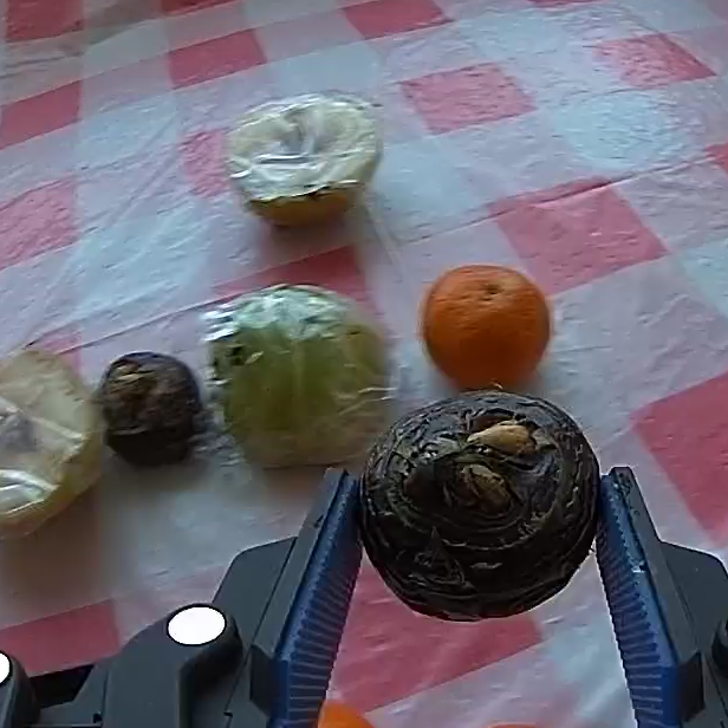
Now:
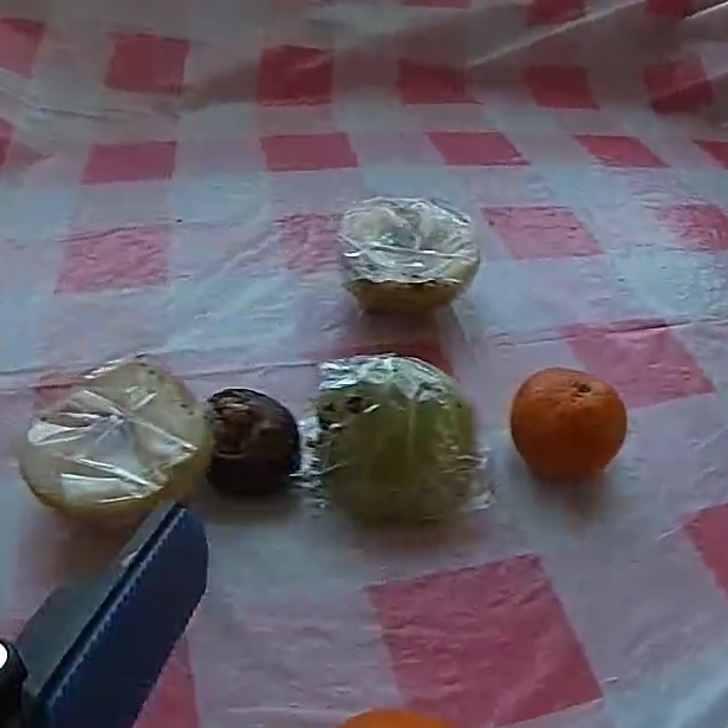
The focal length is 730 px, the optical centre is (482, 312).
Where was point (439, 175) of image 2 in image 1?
[355, 54]
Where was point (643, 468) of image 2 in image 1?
[584, 360]
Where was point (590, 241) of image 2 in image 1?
[521, 98]
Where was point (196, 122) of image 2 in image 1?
[101, 53]
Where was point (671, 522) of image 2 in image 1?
[621, 422]
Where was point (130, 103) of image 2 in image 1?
[33, 52]
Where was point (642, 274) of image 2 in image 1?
[581, 126]
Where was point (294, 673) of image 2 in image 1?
hidden
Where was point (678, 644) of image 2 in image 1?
hidden
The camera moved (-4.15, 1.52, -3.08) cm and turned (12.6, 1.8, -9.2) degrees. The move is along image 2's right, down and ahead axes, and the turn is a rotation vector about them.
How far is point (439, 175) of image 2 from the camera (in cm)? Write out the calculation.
In image 1: (355, 54)
Lens distortion: too large to triangulate
Depth by eye: about 44.2 cm
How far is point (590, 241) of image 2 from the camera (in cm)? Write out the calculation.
In image 1: (521, 98)
Lens distortion: small
Without the rotation = (521, 98) rotated by (-12.6, -1.8, 9.2) degrees = (517, 271)
Parallax in x = 517 - 590 = -73 px
Pixels from centre = 517 - 482 = 35 px
Depth = (focal length * move right - pixels from centre * move ahead) / parallax = (730 * (-4.15) - 35 * (-3.08)) / (-73) = (-3029.5 - (-107.8)) / (-73) = -2921.7 / (-73) = 40.0 cm
